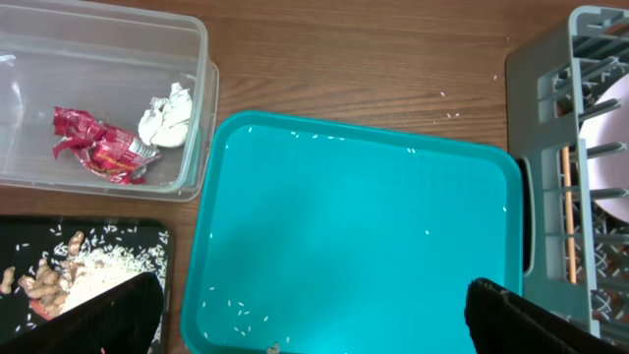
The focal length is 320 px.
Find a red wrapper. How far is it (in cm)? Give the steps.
Position in the image: (112, 152)
Edges: (54, 127), (145, 166)
Size in the image = √((145 − 54)² + (166 − 127)²) = 99 px
True size ≈ 11.4 cm
Depth = focal length × true size / size in the image = 320 × 11.4 / 99 = 36.8 cm
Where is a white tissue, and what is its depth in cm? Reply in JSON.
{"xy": [162, 127], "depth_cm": 37.0}
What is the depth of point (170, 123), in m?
0.371
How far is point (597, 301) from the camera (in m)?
0.402
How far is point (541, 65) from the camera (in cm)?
40.7
